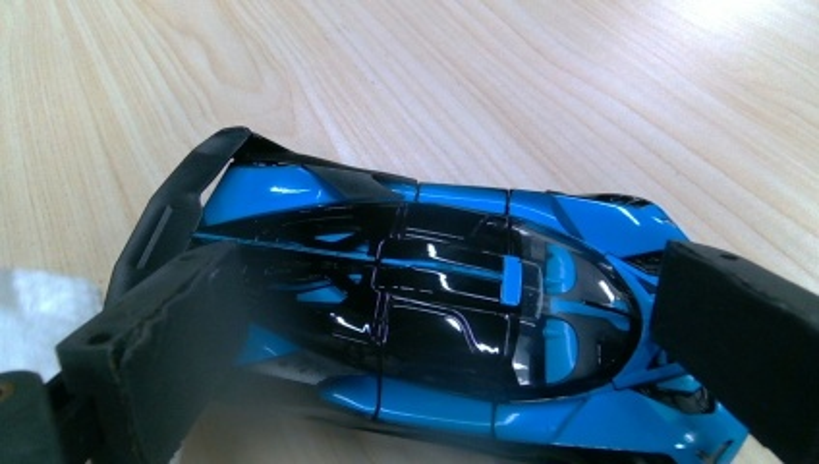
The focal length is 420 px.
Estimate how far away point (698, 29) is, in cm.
18.3
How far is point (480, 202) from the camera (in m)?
0.113
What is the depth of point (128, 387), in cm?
5.1
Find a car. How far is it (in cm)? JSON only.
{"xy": [456, 296], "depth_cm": 8.8}
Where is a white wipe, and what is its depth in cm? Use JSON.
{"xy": [49, 302], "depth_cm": 12.4}
